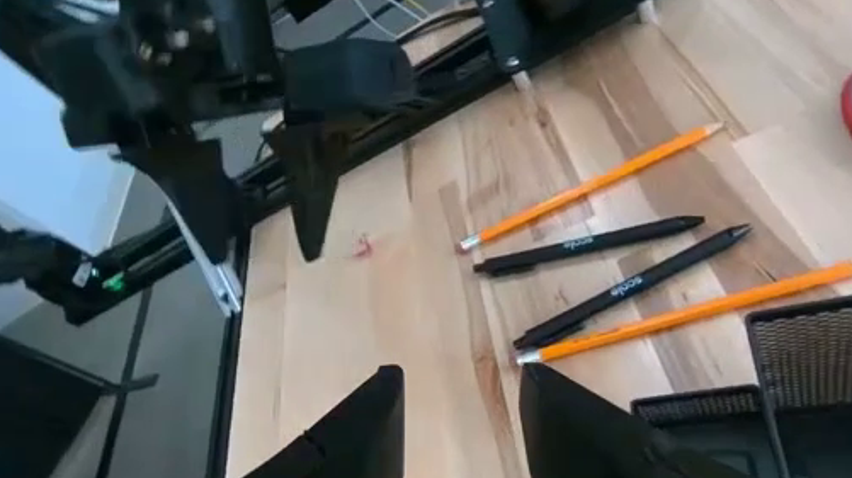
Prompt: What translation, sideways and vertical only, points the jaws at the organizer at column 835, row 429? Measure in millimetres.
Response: Adjust 170 millimetres to the right and 83 millimetres down.

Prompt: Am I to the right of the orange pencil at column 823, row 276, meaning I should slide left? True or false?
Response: false

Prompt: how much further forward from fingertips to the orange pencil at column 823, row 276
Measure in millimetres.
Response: 158 millimetres or so.

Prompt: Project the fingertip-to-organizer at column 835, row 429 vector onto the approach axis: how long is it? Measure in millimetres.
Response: Roughly 105 millimetres.

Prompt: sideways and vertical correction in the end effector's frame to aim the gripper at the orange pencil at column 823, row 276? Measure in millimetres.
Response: To line the gripper up with the orange pencil at column 823, row 276 in its own frame, it should move 188 millimetres to the right and 31 millimetres down.

